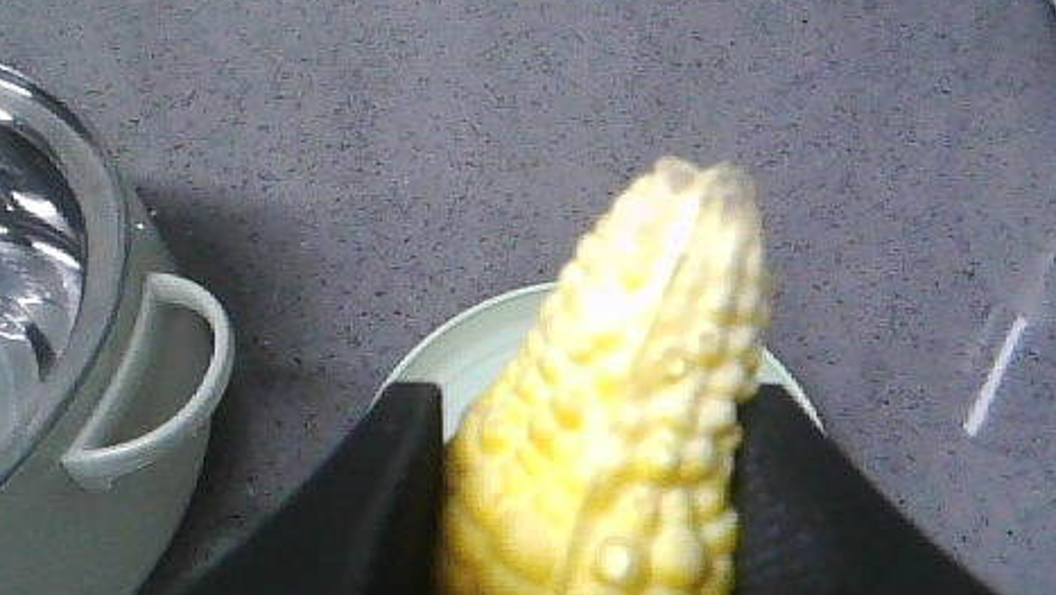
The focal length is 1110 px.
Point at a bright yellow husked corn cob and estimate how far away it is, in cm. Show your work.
Location: (582, 584)
Opposite edges: (448, 454), (728, 476)
Span in the image = √((728 - 448)² + (476 - 454)²) = 281 px
Real span ≈ 2.8 cm
Depth = focal length · real span / span in the image = 1110 · 2.8 / 281 = 11.1 cm
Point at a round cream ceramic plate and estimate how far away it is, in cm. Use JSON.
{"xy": [462, 356], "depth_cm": 50.1}
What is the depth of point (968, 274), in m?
0.554
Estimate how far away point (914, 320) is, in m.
0.536
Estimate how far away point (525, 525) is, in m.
0.104
